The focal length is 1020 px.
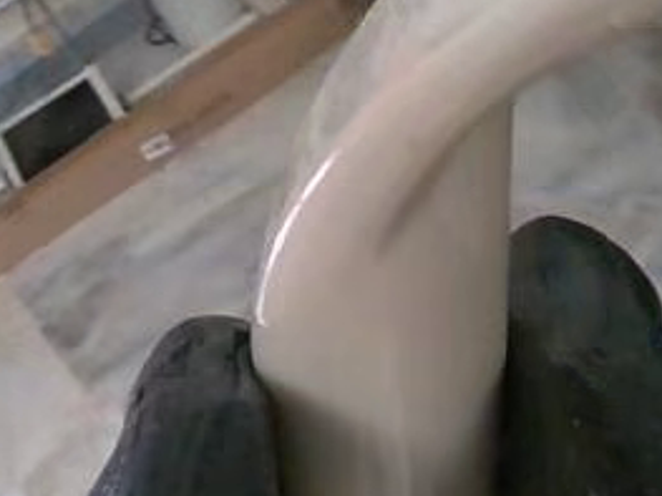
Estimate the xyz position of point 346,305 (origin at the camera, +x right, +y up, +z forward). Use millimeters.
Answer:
(1, -4, 76)

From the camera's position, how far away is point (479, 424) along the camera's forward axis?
0.079 meters

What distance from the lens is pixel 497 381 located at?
78 mm

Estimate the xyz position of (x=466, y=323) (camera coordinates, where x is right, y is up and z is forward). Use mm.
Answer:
(10, -6, 76)

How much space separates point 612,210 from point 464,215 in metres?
1.175

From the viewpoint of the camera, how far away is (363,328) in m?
0.076

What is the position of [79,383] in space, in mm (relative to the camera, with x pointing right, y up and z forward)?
(-353, -190, 1404)

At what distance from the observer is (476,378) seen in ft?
0.253

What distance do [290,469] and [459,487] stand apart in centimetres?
1.6

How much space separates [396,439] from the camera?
0.265 ft

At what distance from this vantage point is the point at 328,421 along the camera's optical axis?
83 mm

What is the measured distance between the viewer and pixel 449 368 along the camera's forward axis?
7.6cm

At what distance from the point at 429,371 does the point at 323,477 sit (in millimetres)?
18

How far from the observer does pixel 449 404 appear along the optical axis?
78 mm

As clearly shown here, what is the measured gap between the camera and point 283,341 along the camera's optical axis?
8.1cm
